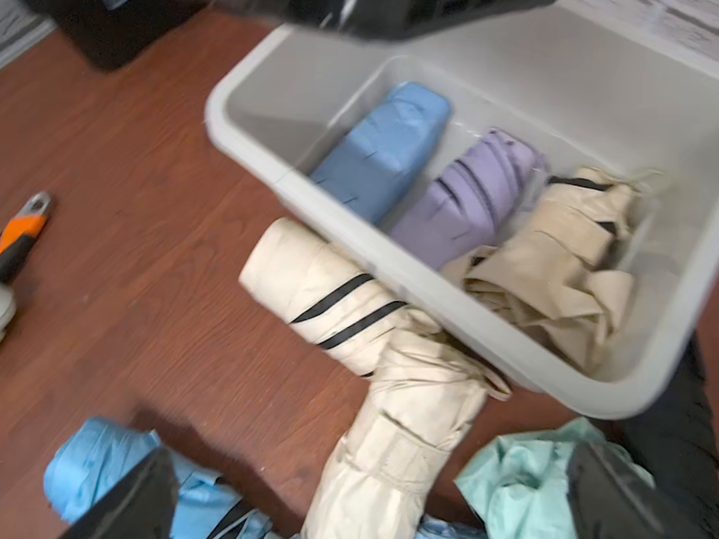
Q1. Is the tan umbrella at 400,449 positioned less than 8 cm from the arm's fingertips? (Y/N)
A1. N.

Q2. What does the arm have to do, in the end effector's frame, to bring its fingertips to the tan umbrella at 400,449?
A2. Right by 1.1 cm, down by 14.4 cm and forward by 11.7 cm.

